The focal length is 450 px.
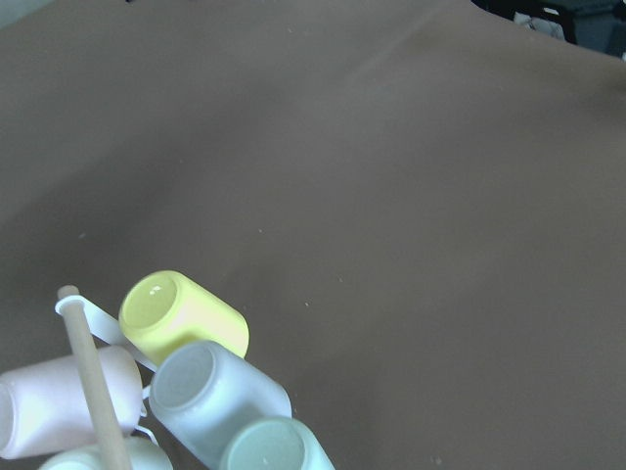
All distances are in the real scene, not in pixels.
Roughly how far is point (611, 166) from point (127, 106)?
690 mm

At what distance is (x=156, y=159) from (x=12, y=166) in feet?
0.879

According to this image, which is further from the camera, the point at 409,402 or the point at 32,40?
the point at 32,40

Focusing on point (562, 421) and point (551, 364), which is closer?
point (562, 421)

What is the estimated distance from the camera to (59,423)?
11.90 inches

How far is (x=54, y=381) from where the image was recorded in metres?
0.310

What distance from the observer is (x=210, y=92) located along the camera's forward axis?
0.711 meters

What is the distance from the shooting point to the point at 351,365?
0.425 m

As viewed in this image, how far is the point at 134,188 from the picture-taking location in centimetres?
63.0

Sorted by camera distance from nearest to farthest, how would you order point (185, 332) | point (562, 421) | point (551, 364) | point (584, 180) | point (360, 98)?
point (185, 332) → point (562, 421) → point (551, 364) → point (584, 180) → point (360, 98)

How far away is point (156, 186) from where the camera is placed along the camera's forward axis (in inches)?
24.46

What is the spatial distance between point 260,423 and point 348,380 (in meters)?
0.171

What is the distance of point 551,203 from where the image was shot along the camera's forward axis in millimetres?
468

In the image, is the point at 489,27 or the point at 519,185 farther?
the point at 489,27

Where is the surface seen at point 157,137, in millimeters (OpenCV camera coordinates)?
(-235, -144, 680)

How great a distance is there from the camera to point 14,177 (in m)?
0.709

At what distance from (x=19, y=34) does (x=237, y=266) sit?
888 millimetres

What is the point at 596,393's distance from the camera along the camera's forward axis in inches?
14.41

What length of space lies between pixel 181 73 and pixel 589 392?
71.5 cm

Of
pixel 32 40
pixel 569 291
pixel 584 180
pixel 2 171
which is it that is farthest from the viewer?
pixel 32 40

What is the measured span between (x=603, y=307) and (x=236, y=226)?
0.390 m

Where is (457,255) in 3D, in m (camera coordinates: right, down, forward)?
(0.146, 0.022, 0.461)

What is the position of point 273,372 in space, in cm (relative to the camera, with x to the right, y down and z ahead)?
(-4.0, 13.5, 43.9)
